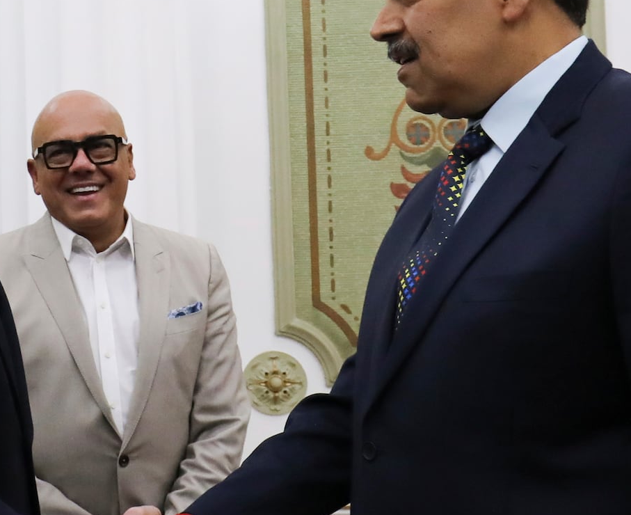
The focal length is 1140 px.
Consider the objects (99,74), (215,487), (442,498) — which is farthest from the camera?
(99,74)

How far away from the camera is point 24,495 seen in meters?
1.82

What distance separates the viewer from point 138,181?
375 centimetres

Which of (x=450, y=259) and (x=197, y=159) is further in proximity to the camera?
(x=197, y=159)

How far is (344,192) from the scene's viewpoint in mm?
3999

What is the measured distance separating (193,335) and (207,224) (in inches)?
40.6

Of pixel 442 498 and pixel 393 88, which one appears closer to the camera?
pixel 442 498

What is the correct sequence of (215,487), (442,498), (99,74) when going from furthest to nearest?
(99,74)
(215,487)
(442,498)

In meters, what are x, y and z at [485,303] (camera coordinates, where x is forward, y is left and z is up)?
(1.55, -0.23, -0.06)

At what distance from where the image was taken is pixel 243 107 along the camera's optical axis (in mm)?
3979

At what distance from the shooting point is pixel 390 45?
1900 millimetres

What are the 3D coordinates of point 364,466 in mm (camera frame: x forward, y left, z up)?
(1693, -71, -307)

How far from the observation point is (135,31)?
3776 millimetres

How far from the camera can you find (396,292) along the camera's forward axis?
175 cm

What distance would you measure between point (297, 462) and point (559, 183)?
802mm

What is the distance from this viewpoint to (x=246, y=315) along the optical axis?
12.9 feet

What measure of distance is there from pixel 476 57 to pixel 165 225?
83.4 inches

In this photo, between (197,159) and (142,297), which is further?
(197,159)

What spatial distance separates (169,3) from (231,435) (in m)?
1.59

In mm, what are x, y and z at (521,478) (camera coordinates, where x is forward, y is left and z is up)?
(1518, -269, -289)

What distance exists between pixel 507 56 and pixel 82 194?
155 cm

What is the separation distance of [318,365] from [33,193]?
3.70 ft

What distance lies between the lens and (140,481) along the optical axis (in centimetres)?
281
